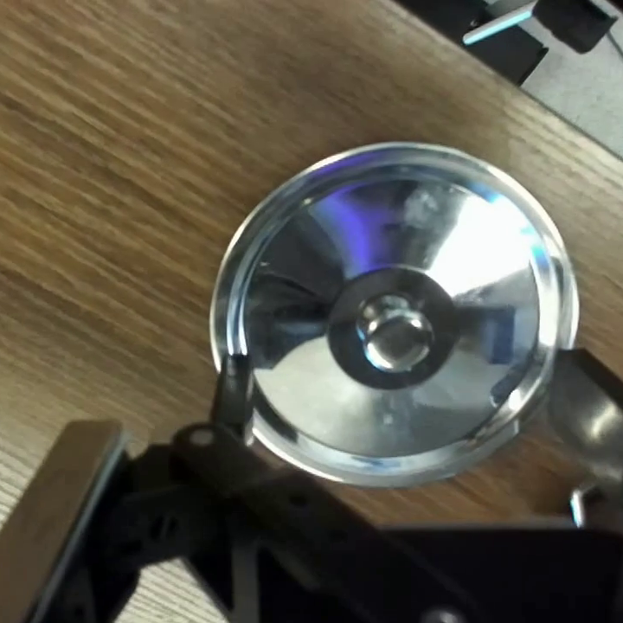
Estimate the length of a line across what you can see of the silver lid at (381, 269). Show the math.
Physical span ~ 9.4 cm
Edge pixels: (352, 150), (434, 479)
Apparent span = sqrt((434 - 352)**2 + (479 - 150)**2) = 339 px
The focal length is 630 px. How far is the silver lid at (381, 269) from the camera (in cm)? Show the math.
Depth = focal length * physical span / apparent span = 630 * 9.4 / 339 = 17.5 cm
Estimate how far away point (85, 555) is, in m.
0.09
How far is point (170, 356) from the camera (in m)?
0.18
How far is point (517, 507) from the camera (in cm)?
19.0
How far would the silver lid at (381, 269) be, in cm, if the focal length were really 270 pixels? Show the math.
Depth = focal length * physical span / apparent span = 270 * 9.4 / 339 = 7.5 cm
